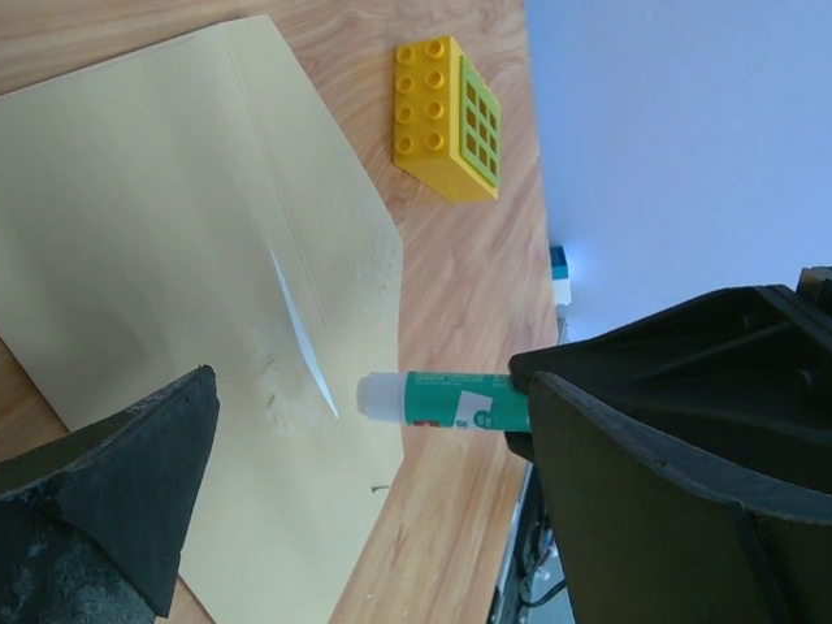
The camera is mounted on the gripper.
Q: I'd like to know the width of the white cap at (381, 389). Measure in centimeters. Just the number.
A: 1.7
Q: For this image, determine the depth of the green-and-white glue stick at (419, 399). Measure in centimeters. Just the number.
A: 19.1
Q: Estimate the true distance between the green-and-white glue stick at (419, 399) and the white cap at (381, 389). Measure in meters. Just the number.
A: 0.014
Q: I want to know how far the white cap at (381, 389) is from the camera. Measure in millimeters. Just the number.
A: 196
